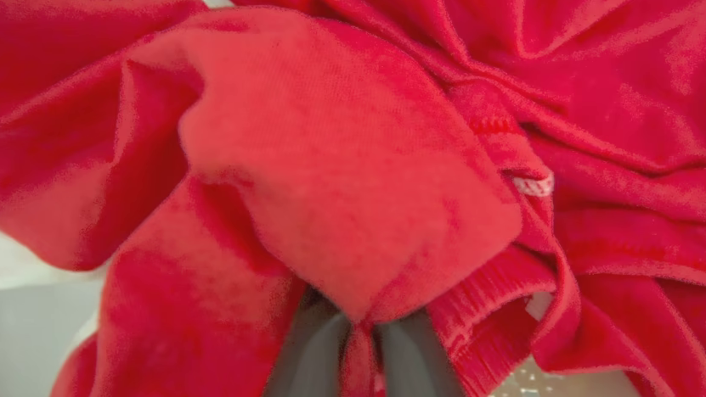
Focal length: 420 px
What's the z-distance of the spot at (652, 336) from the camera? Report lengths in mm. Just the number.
124

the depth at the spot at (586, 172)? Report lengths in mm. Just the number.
130

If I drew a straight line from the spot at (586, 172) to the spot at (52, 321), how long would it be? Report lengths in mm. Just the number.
206

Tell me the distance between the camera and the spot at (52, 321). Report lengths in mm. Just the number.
162

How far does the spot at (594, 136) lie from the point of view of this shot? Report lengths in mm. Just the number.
128

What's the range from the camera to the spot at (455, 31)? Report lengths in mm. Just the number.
117

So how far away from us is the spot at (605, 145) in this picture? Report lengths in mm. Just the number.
127

